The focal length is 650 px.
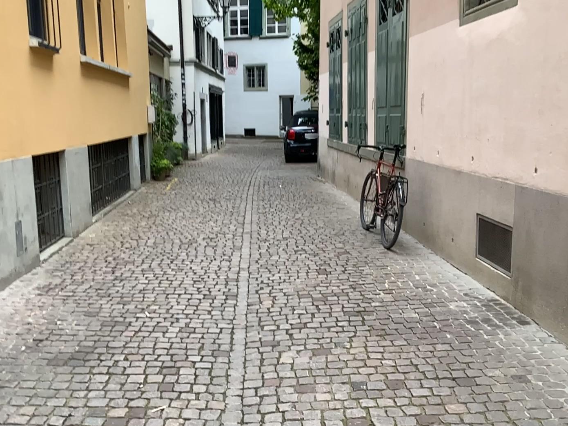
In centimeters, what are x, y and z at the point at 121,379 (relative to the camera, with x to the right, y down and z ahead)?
(-91, 93, 361)

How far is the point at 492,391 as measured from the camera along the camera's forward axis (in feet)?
11.1

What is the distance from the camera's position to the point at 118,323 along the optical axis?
179 inches

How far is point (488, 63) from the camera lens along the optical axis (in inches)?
198

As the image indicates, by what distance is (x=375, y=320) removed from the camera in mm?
4538

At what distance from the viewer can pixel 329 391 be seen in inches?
136

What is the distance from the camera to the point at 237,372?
3727 mm

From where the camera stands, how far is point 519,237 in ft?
15.0

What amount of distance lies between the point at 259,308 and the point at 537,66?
2537 millimetres

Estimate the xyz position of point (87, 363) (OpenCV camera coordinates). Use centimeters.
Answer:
(-116, 89, 381)

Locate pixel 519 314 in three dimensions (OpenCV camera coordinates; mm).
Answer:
(1616, 700, 4522)

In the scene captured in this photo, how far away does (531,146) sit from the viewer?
172 inches

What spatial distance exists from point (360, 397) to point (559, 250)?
1.60m

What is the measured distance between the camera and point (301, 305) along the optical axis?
495 centimetres
